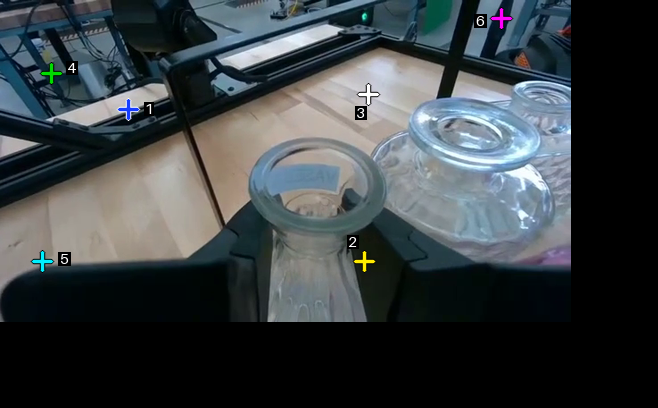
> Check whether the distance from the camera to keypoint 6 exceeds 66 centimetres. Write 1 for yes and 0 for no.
1
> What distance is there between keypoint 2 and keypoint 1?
47 centimetres
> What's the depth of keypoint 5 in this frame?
25 centimetres
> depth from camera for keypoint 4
205 centimetres
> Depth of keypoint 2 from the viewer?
8 centimetres
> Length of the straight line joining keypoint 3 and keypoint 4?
247 centimetres
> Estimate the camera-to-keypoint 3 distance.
42 centimetres
